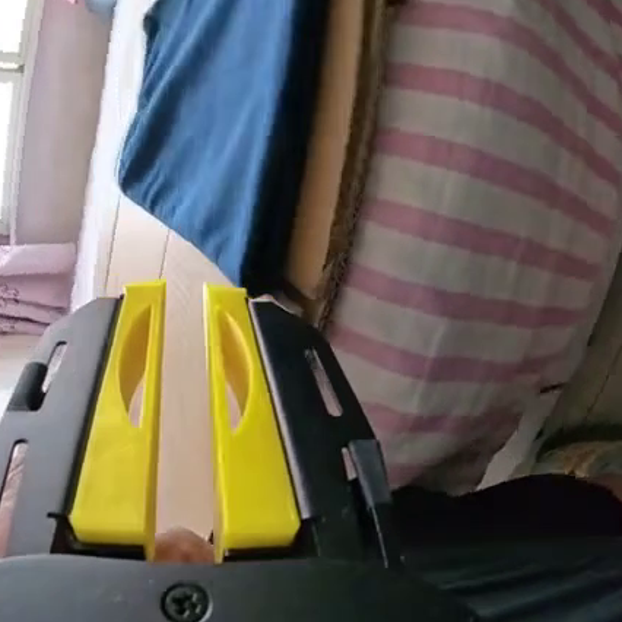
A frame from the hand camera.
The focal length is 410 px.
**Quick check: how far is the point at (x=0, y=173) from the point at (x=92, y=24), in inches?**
55.3 inches

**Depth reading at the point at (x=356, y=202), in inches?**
12.4 inches

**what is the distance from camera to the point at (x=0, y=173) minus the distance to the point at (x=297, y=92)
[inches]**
85.7 inches

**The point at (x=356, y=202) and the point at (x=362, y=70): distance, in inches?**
3.8 inches

